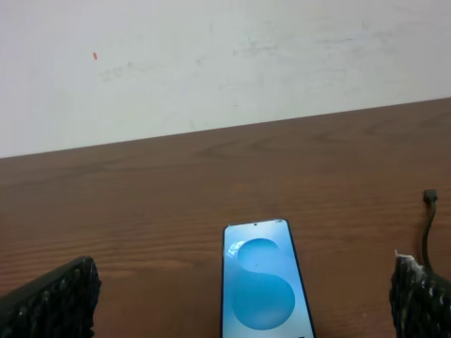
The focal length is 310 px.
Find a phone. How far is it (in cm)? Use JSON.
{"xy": [265, 313], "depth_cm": 25.5}
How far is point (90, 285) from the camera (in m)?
0.092
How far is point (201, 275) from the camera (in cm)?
30.7
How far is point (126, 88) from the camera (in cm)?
56.0
